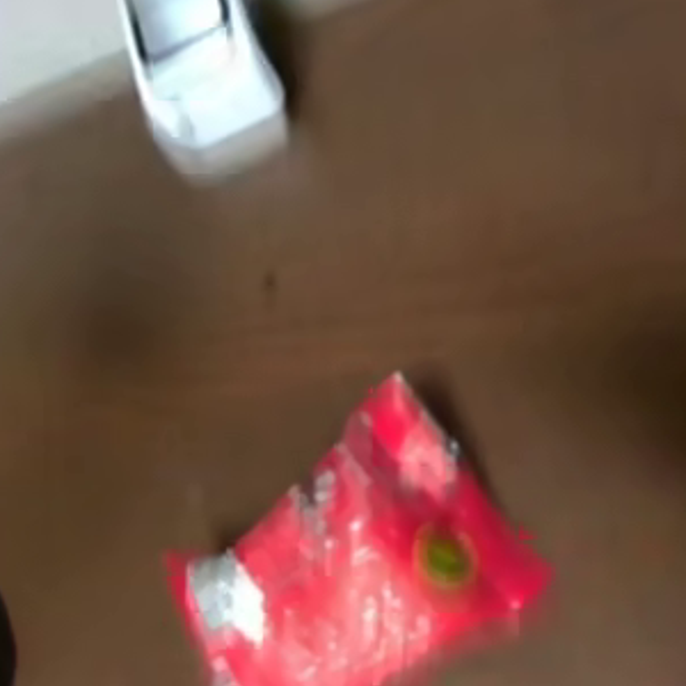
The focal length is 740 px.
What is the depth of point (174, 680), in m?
0.368
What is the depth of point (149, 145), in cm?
55.0
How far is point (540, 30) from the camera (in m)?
0.439
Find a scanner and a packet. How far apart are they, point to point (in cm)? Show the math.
Scanner: at (195, 58), depth ≈ 46.8 cm
Packet: at (362, 559), depth ≈ 30.6 cm
Difference in the image plane ≈ 29.4 cm
Depth difference = 46.8 − 30.6 = 16.2 cm
Distance = √(difference in the image plane² + depth difference²) = √(29.4² + 16.2²) = 33.6 cm
